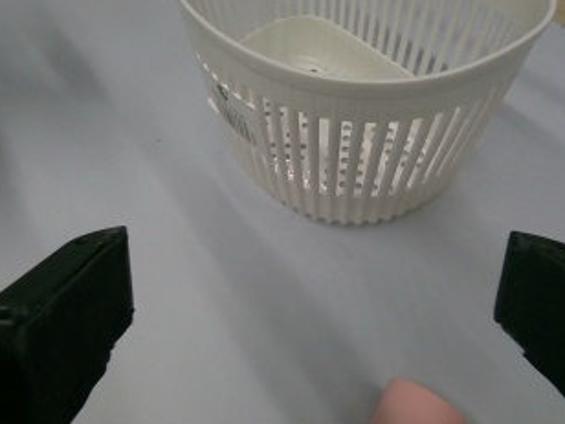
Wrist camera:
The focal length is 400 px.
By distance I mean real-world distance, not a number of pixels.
how far away is the spot at pixel (303, 241) from the spot at pixel (0, 158)
20.8 cm
between the spot at pixel (318, 43) and the spot at pixel (193, 279) which is further from camera
the spot at pixel (318, 43)
What's the range from the camera to the spot at pixel (303, 241)?
20.9 cm
Give the depth of the spot at pixel (15, 120) relative to the camera.
27.5 cm
